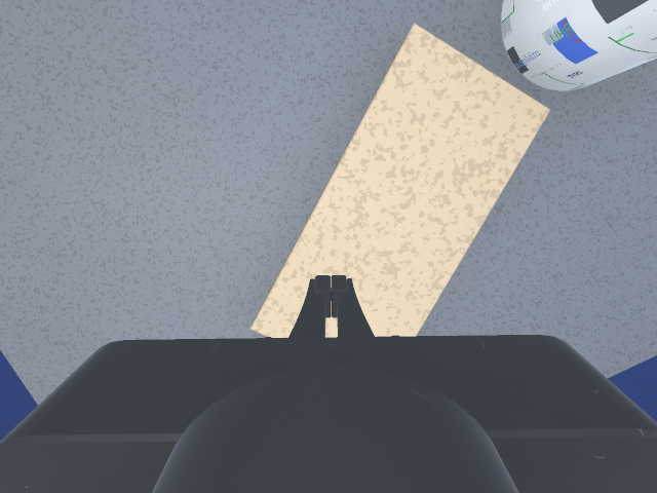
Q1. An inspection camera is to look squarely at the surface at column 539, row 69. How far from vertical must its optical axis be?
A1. about 90°

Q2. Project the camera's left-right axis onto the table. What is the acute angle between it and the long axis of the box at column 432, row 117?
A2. about 61°

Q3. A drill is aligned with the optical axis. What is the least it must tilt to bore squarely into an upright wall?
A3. about 81°

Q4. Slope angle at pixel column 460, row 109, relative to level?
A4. about 0°

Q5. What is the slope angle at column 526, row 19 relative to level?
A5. about 90°

